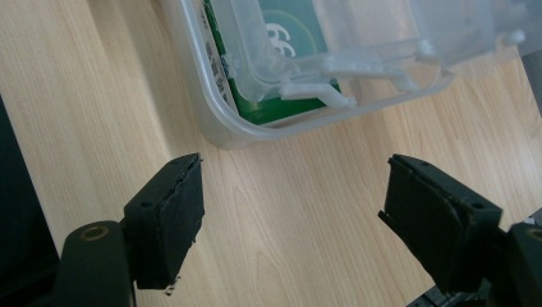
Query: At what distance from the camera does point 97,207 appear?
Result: about 20.2 centimetres
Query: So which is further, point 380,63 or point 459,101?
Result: point 459,101
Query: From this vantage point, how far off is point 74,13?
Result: about 21.2 centimetres
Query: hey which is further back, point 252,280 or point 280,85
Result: point 252,280
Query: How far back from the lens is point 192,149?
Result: about 23.2 centimetres
